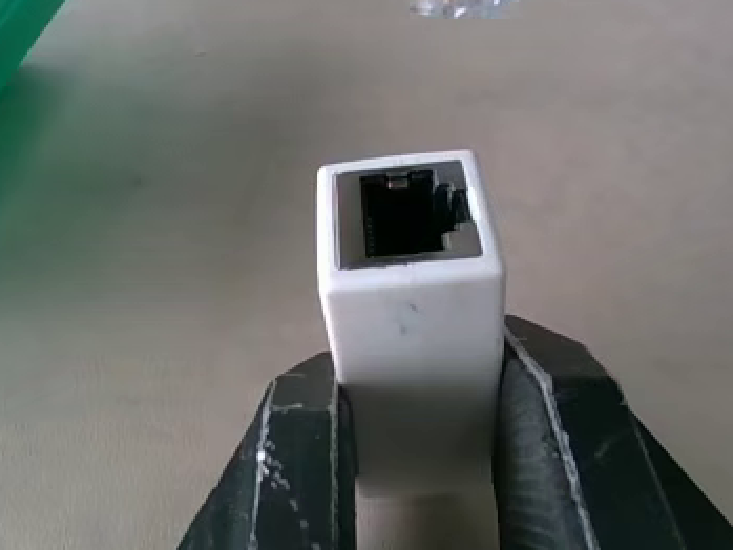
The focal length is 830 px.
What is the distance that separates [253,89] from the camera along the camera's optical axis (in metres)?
0.17

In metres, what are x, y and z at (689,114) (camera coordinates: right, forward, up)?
(0.059, 0.155, 0.029)

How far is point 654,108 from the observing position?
0.16 metres

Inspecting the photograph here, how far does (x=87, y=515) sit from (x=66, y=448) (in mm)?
11

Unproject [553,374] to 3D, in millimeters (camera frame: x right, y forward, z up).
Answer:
(17, 77, -9)

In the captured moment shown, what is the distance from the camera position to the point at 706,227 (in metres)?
0.13

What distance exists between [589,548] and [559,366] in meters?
0.02

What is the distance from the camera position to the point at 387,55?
0.585 ft

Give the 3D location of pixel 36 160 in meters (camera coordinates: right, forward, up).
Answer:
(-0.063, 0.158, 0.022)

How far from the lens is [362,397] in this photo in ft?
0.28

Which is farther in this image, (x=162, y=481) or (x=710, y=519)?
(x=162, y=481)

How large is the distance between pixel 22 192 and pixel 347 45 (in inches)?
2.97

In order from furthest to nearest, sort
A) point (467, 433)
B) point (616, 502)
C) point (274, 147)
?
point (274, 147), point (467, 433), point (616, 502)

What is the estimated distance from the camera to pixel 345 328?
0.08 meters

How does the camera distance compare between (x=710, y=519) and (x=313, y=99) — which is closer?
(x=710, y=519)

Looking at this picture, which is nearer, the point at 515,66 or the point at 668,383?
the point at 668,383

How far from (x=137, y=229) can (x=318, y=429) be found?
77 millimetres

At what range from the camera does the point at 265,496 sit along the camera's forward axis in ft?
0.22

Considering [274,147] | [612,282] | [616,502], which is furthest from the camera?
[274,147]

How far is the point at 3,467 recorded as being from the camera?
4.14 inches

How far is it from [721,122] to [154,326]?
107 mm

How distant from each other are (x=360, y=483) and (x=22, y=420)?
48 mm

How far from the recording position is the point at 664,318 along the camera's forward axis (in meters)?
0.12
